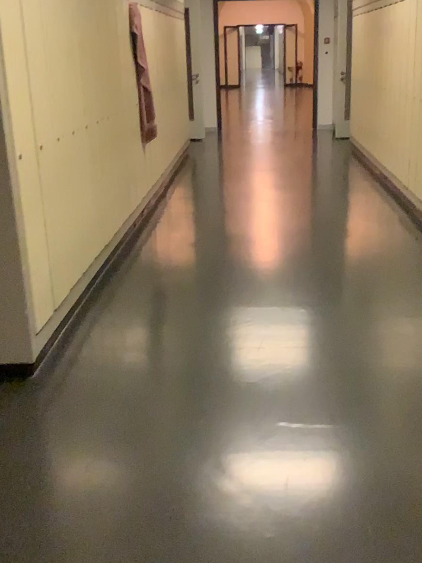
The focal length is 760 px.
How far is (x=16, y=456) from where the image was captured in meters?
2.76

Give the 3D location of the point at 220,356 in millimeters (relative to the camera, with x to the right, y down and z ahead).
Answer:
(44, 354, 3572)

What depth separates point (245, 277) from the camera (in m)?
4.71

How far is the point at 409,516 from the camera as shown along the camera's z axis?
7.56 feet

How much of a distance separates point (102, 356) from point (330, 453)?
136 cm

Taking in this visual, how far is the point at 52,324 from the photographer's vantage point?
12.3 ft

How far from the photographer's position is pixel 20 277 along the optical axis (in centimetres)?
331

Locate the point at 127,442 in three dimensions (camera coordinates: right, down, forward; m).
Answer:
(-0.31, 0.60, 2.84)

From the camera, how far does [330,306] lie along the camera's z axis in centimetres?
415

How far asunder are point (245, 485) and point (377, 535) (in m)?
0.49

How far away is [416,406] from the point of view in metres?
3.01

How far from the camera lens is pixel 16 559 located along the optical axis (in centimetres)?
219

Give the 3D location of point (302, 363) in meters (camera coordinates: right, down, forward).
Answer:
(0.42, 0.38, 3.45)

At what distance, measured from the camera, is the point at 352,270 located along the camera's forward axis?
477 centimetres
